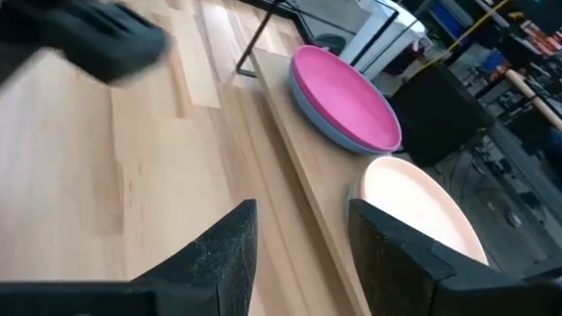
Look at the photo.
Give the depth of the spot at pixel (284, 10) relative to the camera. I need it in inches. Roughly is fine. 28
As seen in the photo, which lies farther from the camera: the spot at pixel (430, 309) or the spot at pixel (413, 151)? spot at pixel (413, 151)
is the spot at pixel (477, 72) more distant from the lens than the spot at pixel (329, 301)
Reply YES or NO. YES
